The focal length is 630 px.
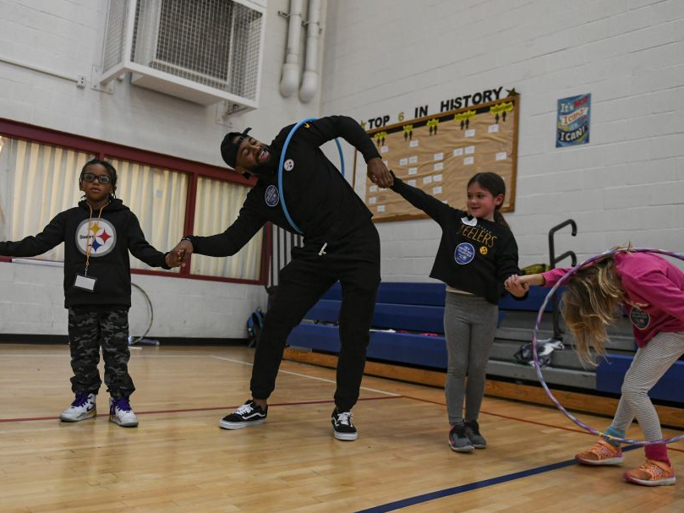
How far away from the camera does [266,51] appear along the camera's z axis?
25.2 feet

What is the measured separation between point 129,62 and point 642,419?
548 centimetres

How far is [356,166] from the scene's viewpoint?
7459 mm

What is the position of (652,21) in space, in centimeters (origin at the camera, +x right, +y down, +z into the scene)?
(247, -187, 516)

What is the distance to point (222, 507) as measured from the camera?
170cm

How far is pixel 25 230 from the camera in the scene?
6.05 m

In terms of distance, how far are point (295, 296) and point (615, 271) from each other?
1326mm

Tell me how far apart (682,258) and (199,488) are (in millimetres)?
2004

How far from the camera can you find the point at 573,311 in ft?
8.10

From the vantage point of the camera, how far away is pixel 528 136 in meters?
5.87

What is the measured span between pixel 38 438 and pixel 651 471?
229 cm

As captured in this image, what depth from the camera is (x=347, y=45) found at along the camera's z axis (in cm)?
779

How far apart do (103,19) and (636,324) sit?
6075mm

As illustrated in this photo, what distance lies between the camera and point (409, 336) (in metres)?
5.23

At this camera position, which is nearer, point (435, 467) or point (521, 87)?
point (435, 467)

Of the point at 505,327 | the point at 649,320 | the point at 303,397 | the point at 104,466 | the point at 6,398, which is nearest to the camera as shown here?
the point at 104,466

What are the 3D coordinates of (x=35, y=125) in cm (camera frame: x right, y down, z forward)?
(-300, -128, 607)

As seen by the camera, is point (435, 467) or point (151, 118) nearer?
point (435, 467)

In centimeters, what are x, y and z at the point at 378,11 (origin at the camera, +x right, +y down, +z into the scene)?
(42, -288, 748)

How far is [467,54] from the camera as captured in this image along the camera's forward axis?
6.47m

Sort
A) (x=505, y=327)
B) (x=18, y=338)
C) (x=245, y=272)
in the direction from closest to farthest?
1. (x=505, y=327)
2. (x=18, y=338)
3. (x=245, y=272)

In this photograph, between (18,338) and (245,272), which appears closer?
(18,338)

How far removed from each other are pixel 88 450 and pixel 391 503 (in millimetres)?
1121
